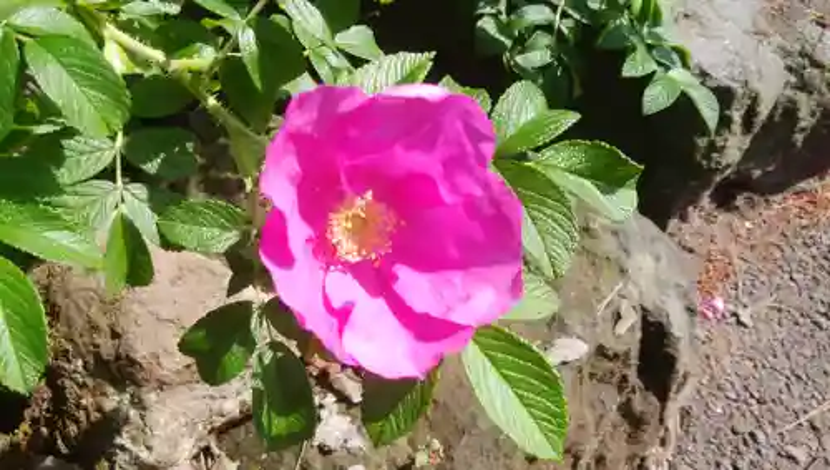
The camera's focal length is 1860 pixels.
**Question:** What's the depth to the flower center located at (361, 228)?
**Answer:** approx. 20.9 inches

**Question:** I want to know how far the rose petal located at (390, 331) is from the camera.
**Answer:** approx. 20.6 inches

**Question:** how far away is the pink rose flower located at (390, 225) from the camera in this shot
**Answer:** approx. 21.3 inches

